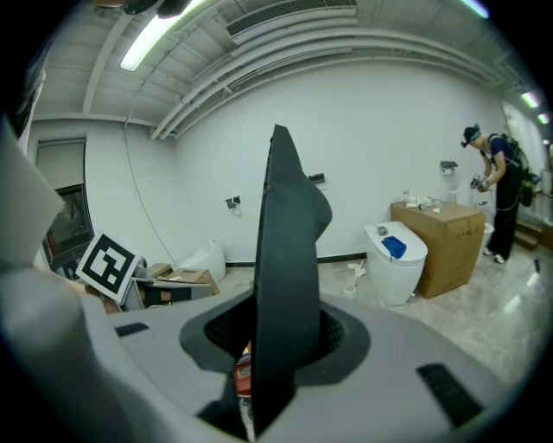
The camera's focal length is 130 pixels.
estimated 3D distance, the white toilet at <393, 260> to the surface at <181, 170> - 290 centimeters.
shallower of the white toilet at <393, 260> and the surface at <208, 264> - The white toilet at <393, 260>.
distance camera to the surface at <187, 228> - 196 centimeters.
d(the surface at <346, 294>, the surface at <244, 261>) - 151 centimeters.
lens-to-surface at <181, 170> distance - 184 centimeters.
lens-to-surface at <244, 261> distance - 196 centimeters.
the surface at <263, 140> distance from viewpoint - 139 centimeters.
